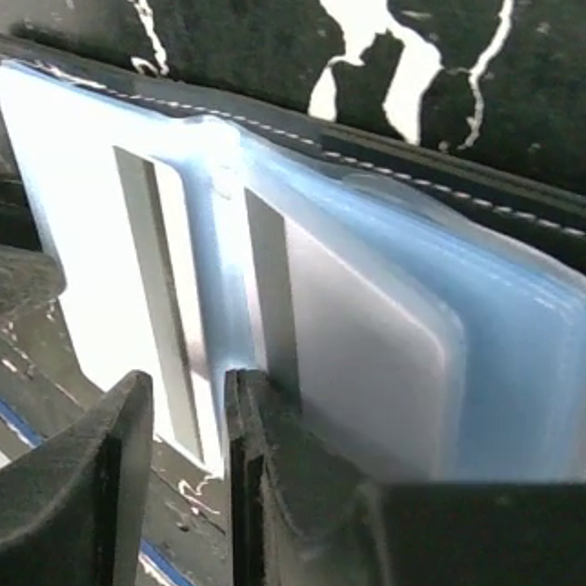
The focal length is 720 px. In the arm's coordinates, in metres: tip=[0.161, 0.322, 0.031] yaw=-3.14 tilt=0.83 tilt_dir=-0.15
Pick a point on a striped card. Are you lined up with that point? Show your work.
Striped card: pixel (71, 221)
Where the gripper would land if lowered vertically: (207, 366)
Gap right in the image ~ -0.045 m
Gap up in the image ~ 0.014 m
Image right, in the arm's axes = (cos(yaw), sin(yaw)) = (cos(-3.14), sin(-3.14)) = (-1.000, -0.002)
Image up, in the arm's axes = (-sin(yaw), cos(yaw)) = (0.002, -1.000)
Move = gap right * image right + gap up * image up = -0.045 * (-1.000, -0.002) + 0.014 * (0.002, -1.000) = (0.045, -0.014) m
Goal = tip + move = (0.161, 0.322) + (0.045, -0.014) = (0.206, 0.308) m
Length of the move = sqrt(0.045**2 + (-0.014)**2) = 0.047 m
Lined up (within 0.02 m)? 0.047 >= 0.02, so no
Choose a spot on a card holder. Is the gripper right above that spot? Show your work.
Card holder: pixel (517, 348)
Where the gripper would land if lowered vertically: (207, 366)
Gap right in the image ~ 0.056 m
Gap up in the image ~ 0.052 m
Image right, in the arm's axes = (cos(yaw), sin(yaw)) = (cos(-3.14), sin(-3.14)) = (-1.000, -0.002)
Image up, in the arm's axes = (-sin(yaw), cos(yaw)) = (0.002, -1.000)
Move = gap right * image right + gap up * image up = 0.056 * (-1.000, -0.002) + 0.052 * (0.002, -1.000) = (-0.056, -0.052) m
Goal = tip + move = (0.161, 0.322) + (-0.056, -0.052) = (0.105, 0.270) m
Length of the move = sqrt((-0.056)**2 + (-0.052)**2) = 0.076 m
Lined up (within 0.02 m)? 0.076 >= 0.02, so no
